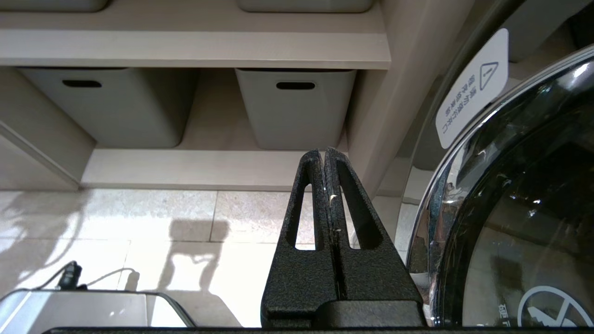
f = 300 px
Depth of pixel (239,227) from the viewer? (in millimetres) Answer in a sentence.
Pixel (239,227) lies at roughly 789 mm from the camera.
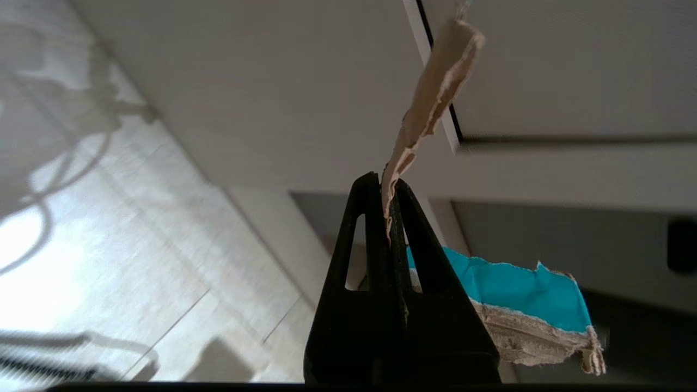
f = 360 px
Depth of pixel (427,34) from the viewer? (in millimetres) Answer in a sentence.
Pixel (427,34) lies at roughly 258 mm from the camera.
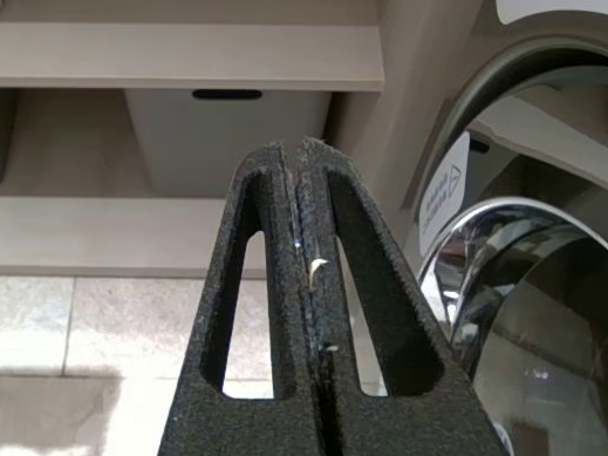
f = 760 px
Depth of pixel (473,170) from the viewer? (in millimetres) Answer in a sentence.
Pixel (473,170) lies at roughly 438 mm from the camera.
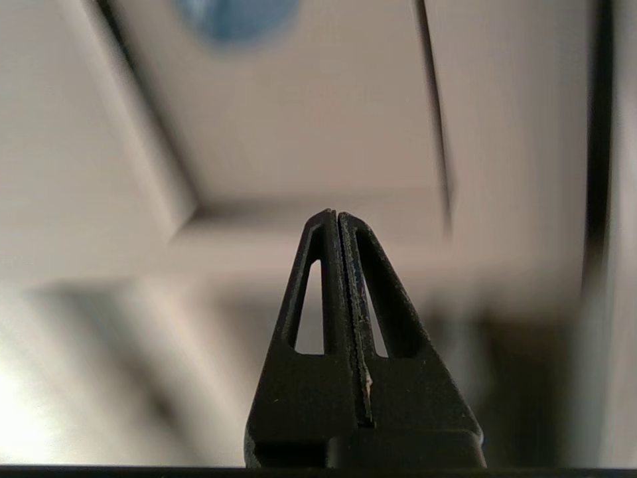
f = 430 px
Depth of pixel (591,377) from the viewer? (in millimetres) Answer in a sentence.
Pixel (591,377) lies at roughly 252 mm from the camera.
